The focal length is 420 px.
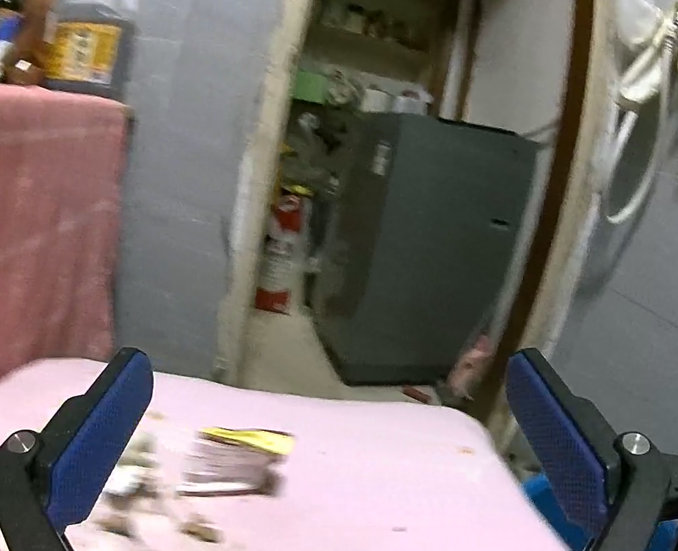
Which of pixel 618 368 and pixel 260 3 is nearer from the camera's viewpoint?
pixel 260 3

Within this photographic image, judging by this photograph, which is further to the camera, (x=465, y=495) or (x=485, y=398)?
(x=485, y=398)

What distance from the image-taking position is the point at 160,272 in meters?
0.71

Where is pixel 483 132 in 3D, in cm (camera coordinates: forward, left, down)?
(113.2, -42.9, -40.9)

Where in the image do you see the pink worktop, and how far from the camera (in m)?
(391, 497), 0.291 m

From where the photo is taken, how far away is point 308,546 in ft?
0.77

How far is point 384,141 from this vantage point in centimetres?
116.6

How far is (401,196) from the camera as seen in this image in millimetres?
1134

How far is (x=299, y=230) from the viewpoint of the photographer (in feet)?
5.54

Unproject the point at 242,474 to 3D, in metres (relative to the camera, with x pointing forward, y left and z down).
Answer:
(0.267, 0.066, 0.141)

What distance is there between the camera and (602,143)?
78.6 centimetres

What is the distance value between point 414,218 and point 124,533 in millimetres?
1074

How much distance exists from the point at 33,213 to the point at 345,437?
36.6 centimetres

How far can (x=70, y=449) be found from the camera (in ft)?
0.21

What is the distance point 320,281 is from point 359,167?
0.51 m

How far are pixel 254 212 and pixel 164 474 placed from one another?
20.79 inches

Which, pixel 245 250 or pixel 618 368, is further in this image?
pixel 618 368

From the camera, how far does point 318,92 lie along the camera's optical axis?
1.72 meters
